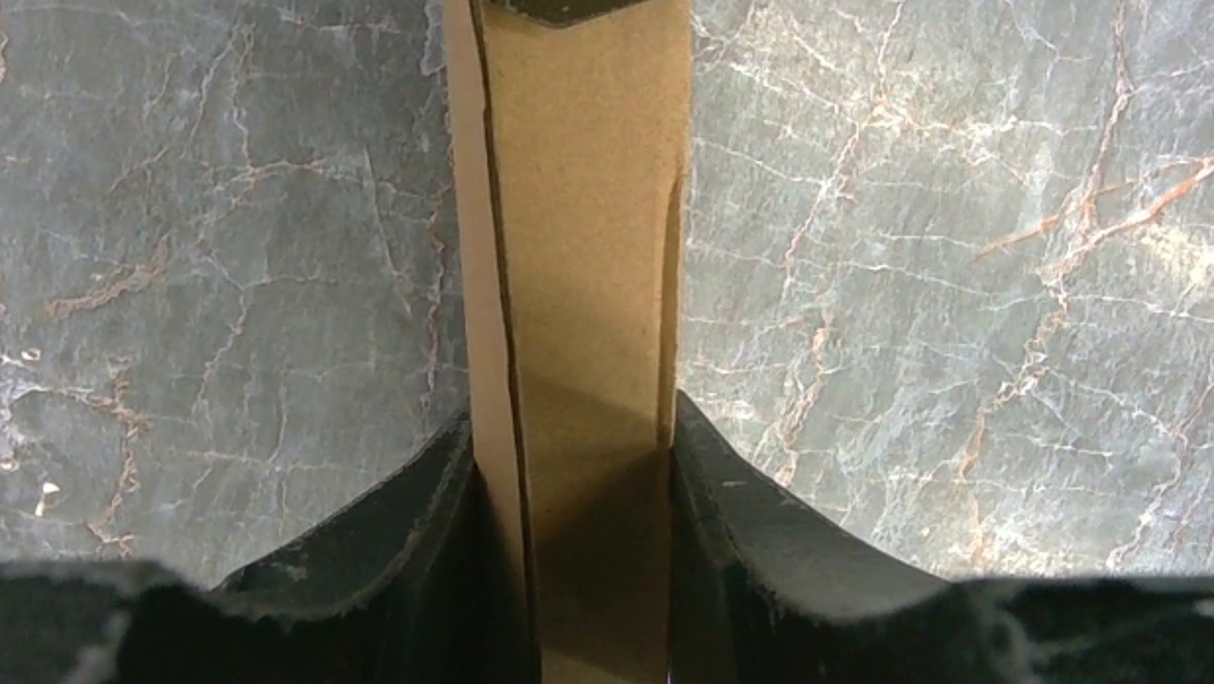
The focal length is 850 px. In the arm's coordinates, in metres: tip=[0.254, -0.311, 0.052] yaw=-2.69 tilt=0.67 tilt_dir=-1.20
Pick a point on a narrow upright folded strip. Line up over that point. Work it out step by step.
Narrow upright folded strip: pixel (576, 223)
Going straight down, the gripper lands at: (577, 409)
Error right in the picture ≈ -0.002 m
Error up in the picture ≈ 0.038 m
Picture right, in the arm's axes = (cos(yaw), sin(yaw)) = (cos(-2.69), sin(-2.69)) = (-0.900, -0.436)
Picture up, in the arm's axes = (-sin(yaw), cos(yaw)) = (0.436, -0.900)
Move = error right * picture right + error up * picture up = -0.002 * (-0.900, -0.436) + 0.038 * (0.436, -0.900) = (0.018, -0.033) m
Goal = tip + move = (0.254, -0.311) + (0.018, -0.033) = (0.272, -0.344) m
Distance to move = sqrt(0.018^2 + (-0.033)^2) = 0.038 m
Lined up before the move (within 0.02 m)? 0.038 >= 0.02, so no
